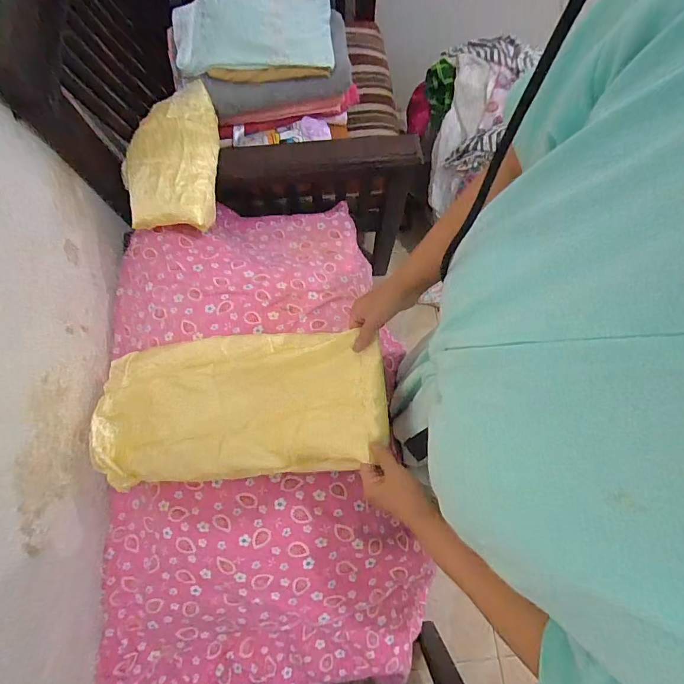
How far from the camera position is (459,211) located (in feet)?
1.401

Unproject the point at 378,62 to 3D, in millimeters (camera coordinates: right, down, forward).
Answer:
(94, -709, 1015)

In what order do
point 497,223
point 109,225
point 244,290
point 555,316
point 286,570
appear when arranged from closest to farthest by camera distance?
point 555,316, point 497,223, point 286,570, point 244,290, point 109,225

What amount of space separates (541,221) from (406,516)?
1.064 ft

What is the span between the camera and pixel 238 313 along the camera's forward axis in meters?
0.694

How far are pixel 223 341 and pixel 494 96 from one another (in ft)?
2.540

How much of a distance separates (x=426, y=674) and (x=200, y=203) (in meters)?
1.205

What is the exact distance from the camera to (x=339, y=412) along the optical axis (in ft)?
1.787

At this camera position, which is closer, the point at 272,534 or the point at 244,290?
the point at 272,534

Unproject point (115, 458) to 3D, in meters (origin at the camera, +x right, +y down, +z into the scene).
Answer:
(-0.344, 0.177, 0.609)

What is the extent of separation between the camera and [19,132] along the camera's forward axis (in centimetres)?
58.9

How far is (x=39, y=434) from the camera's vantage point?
59.4 cm

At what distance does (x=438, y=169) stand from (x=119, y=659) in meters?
1.166

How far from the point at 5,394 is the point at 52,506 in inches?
7.04

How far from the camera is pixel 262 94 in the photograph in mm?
793

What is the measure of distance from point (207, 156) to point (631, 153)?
71.6 cm

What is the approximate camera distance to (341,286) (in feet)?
2.526

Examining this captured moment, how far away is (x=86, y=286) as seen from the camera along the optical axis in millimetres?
734

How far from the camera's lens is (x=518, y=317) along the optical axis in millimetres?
218

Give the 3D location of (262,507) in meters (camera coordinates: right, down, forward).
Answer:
(-0.121, 0.251, 0.607)

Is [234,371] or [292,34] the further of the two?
[292,34]

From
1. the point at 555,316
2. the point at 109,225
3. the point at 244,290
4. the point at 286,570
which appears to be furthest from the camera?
the point at 109,225
